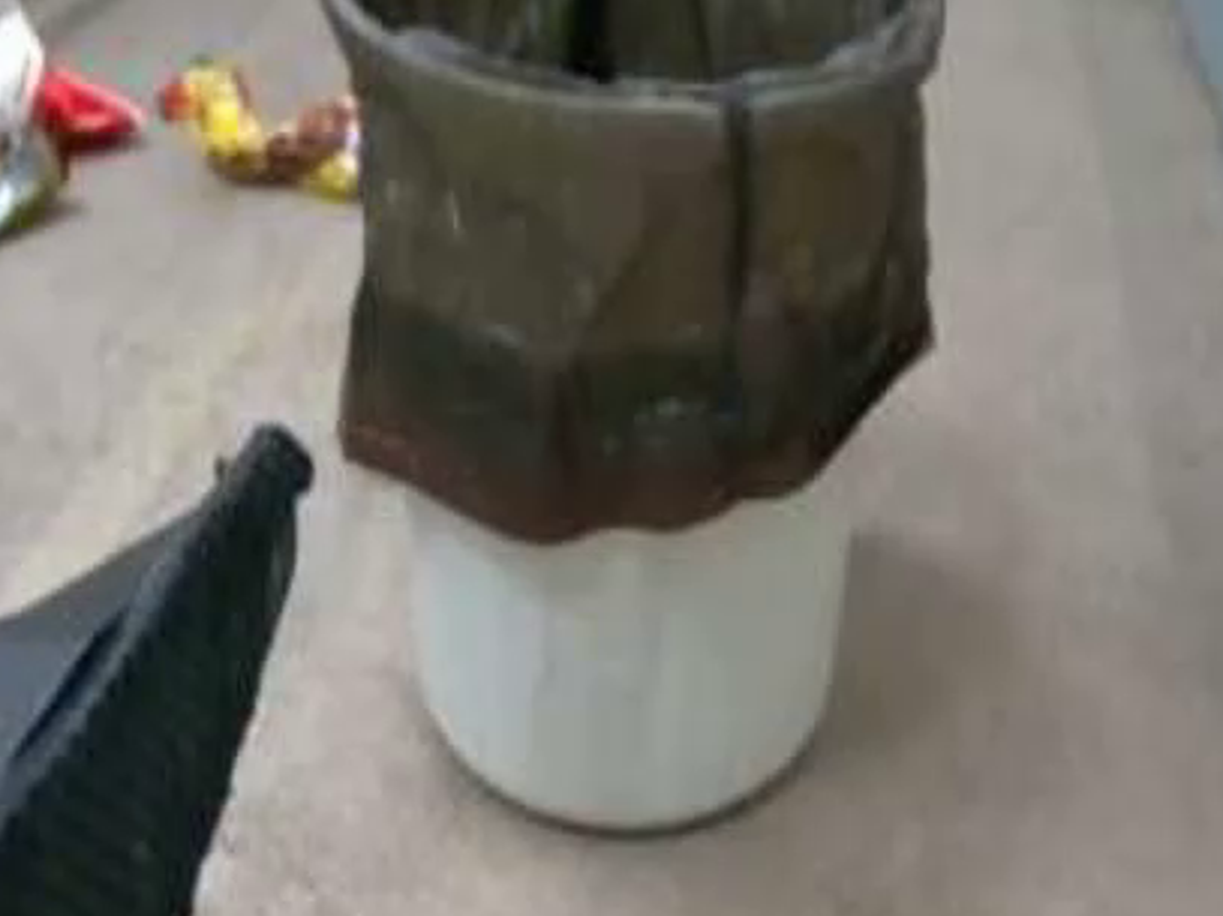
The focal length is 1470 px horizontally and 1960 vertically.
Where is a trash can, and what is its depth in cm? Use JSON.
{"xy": [650, 370], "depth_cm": 52.1}
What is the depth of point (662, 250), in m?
0.504
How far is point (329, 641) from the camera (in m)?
0.700
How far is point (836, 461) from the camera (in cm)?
60.9
